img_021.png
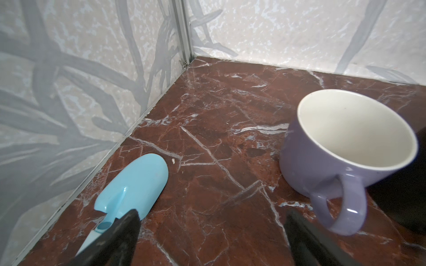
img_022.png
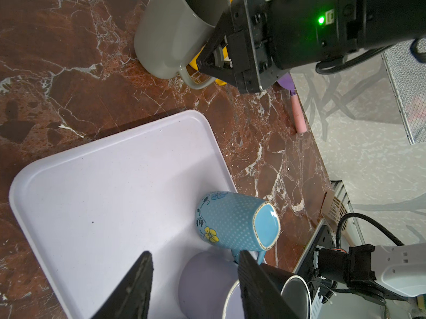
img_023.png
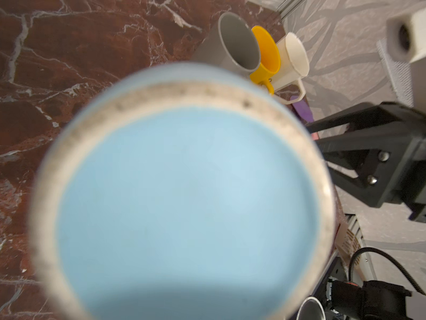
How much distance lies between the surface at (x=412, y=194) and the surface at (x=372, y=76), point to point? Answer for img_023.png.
roughly 57.5 cm

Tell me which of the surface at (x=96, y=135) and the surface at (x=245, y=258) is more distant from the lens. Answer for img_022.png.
Probably the surface at (x=96, y=135).

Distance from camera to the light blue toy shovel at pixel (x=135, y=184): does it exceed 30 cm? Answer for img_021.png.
no

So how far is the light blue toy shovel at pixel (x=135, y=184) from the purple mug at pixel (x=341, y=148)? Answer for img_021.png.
Looks like 25.6 cm.

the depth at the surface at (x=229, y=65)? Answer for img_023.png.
The camera is 23.6 cm from the surface at (x=229, y=65).

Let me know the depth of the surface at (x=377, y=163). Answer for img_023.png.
It's roughly 15.1 cm from the lens.

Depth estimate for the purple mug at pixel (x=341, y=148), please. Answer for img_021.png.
It's 18.3 cm away.

